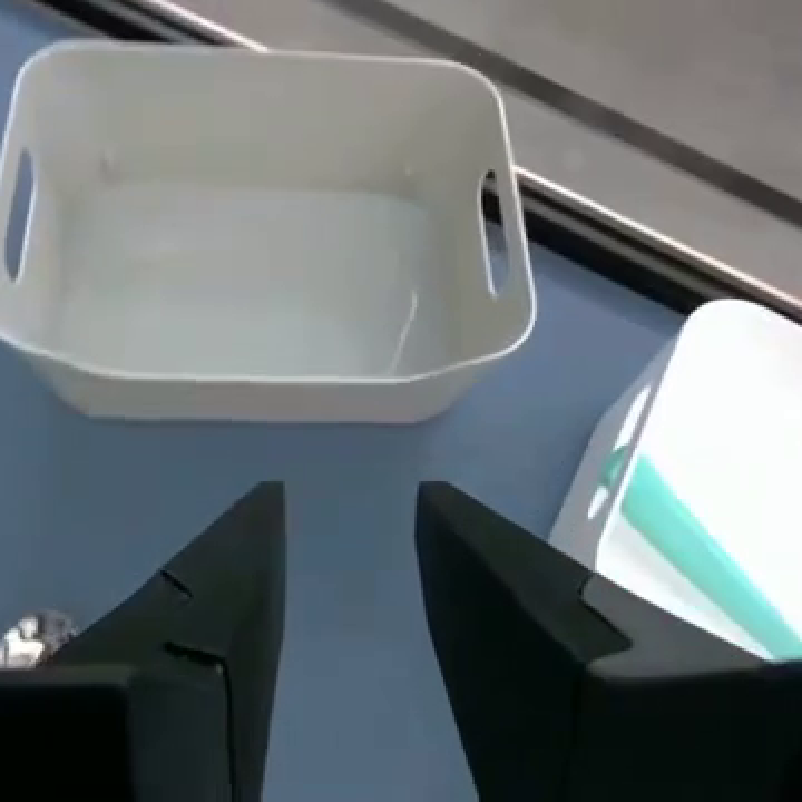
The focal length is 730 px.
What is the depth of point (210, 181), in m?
0.355
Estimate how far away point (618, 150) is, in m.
1.532
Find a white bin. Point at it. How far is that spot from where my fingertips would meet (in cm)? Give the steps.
Where the fingertips would meet: at (373, 522), depth ≈ 10.9 cm
White bin: at (261, 382), depth ≈ 25.8 cm
Forward = object depth − fingertip depth = 25.8 − 10.9 = 14.9 cm
Right of the fingertips ≈ -2.5 cm
Down from the fingertips ≈ -2.4 cm
Straight-line distance = √(forward² + right² + down²) = √(14.9² + (-2.5)² + (-2.4)²) = 15.3 cm
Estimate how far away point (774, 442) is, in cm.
30.7
